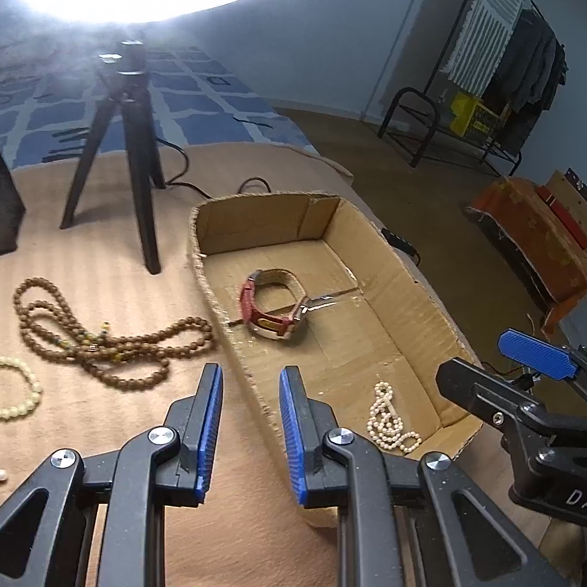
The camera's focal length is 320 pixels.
what is distance of the cardboard box at (374, 324) to the camera
In mm, please. 299
Which has the lower depth value, the tan bedspread at (246, 566) or the red-strapped watch at (280, 324)? tan bedspread
Width across the red-strapped watch at (280, 324), please. In mm, please. 55
I want to know how far the tan bedspread at (246, 566) is from the cardboard box at (374, 324). In mm, please. 241
